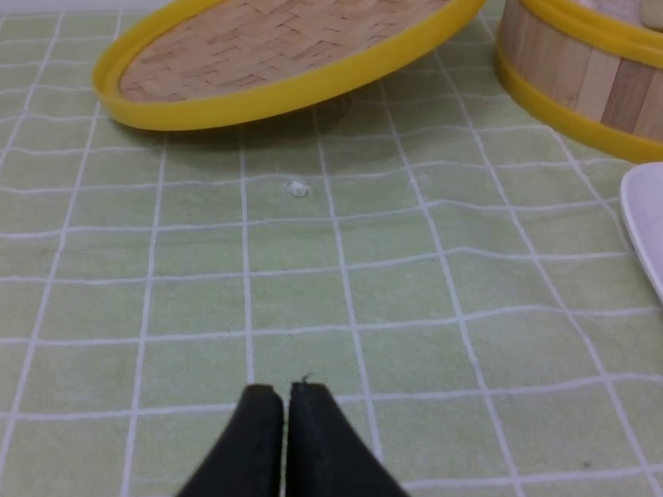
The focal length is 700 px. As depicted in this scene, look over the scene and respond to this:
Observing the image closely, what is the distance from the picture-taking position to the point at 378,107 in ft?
1.536

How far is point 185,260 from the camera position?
1.148 ft

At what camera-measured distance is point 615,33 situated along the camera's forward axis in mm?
395

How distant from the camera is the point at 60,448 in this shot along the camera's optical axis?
0.266 metres

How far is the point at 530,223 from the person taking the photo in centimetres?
37.8

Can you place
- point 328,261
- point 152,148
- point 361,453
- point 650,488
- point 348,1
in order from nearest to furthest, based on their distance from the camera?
point 361,453 → point 650,488 → point 328,261 → point 152,148 → point 348,1

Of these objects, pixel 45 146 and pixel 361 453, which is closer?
pixel 361 453

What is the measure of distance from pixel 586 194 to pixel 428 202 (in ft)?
0.283

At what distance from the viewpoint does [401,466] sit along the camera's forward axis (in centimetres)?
26.7

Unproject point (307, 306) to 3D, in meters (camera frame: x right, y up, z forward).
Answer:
(-0.011, -0.027, 0.328)

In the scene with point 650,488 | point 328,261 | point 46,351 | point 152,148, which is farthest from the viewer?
point 152,148

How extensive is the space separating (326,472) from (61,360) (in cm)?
24.4

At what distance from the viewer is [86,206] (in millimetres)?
382

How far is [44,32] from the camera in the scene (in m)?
0.561

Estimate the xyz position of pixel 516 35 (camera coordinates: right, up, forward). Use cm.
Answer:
(11.7, 13.5, 46.3)

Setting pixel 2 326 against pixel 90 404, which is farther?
pixel 2 326

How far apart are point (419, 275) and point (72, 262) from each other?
173 millimetres

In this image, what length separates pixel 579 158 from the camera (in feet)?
1.397

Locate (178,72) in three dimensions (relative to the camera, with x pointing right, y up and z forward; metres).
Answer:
(-0.106, 0.122, 0.482)

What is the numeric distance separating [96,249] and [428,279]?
6.63 inches

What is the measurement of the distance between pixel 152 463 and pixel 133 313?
81mm

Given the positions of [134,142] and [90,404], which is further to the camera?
[134,142]

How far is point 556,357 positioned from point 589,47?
19.3cm
